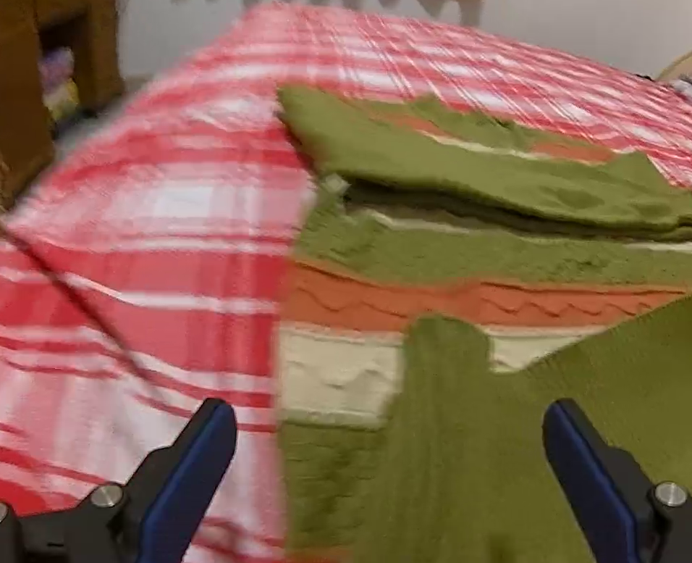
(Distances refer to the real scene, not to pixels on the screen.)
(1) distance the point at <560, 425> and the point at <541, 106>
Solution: 60.0 centimeters.
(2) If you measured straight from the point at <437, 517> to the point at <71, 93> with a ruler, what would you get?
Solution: 207.2 centimeters.
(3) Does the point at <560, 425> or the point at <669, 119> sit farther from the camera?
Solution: The point at <669, 119>.
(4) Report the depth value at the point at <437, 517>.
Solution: 12.2 centimeters.
